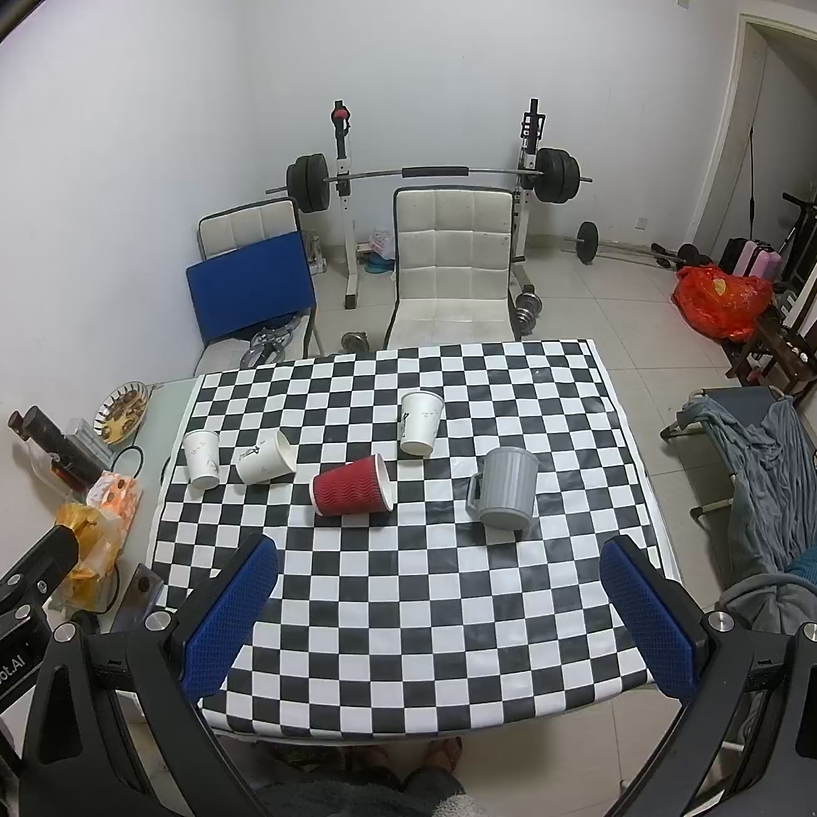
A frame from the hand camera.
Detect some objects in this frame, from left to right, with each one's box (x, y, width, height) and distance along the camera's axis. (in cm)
1. patterned bowl: [92, 381, 59, 65]; 67.9 cm
2. white paper cup: [183, 429, 37, 61]; 58.0 cm
3. blue board: [187, 232, 128, 111]; 121.5 cm
4. white chair: [195, 198, 129, 178]; 113.9 cm
5. white paper cup: [234, 429, 63, 56]; 57.1 cm
6. barbell: [266, 148, 326, 65]; 160.8 cm
7. red paper cup: [310, 454, 84, 62]; 52.9 cm
8. white chair: [385, 187, 134, 162]; 121.4 cm
9. white paper cup: [400, 391, 44, 66]; 62.2 cm
10. gray mug: [466, 447, 73, 83]; 52.6 cm
11. barbell: [574, 222, 137, 47]; 225.7 cm
12. red plastic bag: [672, 266, 100, 76]; 174.5 cm

